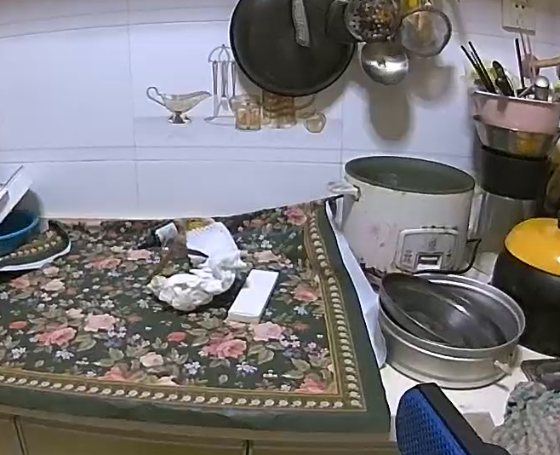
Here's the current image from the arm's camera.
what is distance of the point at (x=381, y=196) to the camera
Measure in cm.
88.9
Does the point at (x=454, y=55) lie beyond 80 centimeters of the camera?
yes
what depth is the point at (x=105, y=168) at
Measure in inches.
43.8
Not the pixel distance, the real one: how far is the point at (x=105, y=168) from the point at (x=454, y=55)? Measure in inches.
31.6
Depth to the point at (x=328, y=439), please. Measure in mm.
642
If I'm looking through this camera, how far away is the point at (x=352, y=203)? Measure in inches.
37.3
